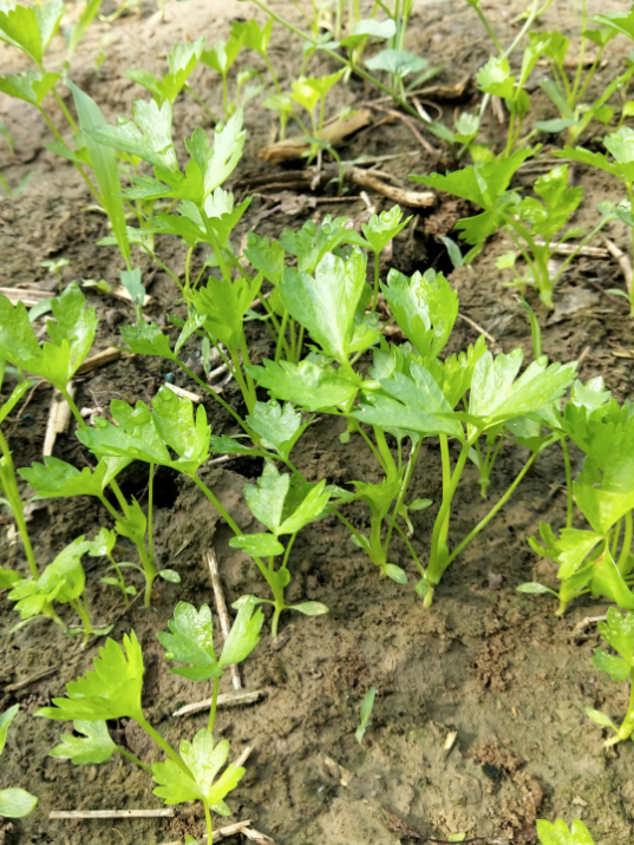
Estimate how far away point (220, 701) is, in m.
0.25
